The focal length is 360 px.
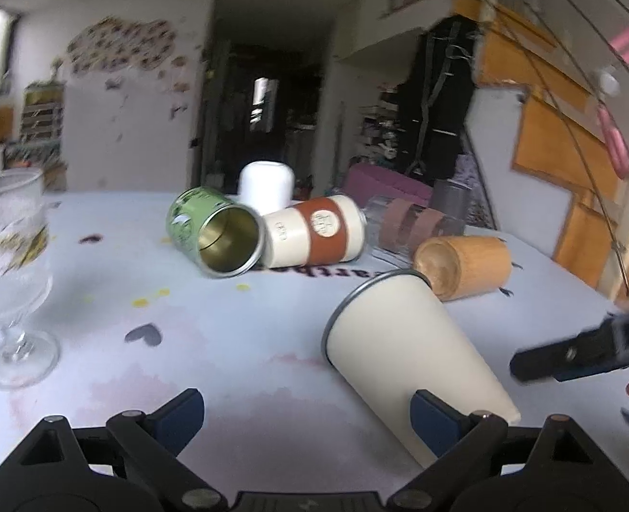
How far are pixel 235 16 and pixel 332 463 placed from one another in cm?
368.7

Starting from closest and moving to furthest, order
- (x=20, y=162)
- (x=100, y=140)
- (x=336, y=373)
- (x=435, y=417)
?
(x=435, y=417) < (x=336, y=373) < (x=20, y=162) < (x=100, y=140)

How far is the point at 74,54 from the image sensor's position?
2.061 m

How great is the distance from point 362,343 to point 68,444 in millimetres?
149

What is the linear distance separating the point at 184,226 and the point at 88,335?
14.5cm

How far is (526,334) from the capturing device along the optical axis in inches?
13.28

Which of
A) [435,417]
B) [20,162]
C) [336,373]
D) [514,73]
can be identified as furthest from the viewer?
[20,162]

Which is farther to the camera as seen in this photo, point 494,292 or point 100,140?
point 100,140

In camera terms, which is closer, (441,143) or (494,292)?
(494,292)

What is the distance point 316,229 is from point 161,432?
0.284m

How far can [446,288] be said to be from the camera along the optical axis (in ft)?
1.190

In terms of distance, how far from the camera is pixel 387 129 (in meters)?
1.848

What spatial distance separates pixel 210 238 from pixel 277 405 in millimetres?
205

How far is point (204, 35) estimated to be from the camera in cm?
231.9

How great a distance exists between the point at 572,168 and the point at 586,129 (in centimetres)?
14.4

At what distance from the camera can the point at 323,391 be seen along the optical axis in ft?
0.706

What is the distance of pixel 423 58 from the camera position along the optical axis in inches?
48.00

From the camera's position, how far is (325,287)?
1.171ft

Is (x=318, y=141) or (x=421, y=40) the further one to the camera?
(x=318, y=141)

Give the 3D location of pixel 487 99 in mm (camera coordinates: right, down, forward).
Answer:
(527, -502, 942)

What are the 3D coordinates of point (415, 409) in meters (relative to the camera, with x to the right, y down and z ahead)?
(0.040, 0.059, 0.126)

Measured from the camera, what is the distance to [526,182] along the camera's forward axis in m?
0.804

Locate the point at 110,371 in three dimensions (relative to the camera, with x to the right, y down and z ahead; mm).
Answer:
(-129, 69, 192)
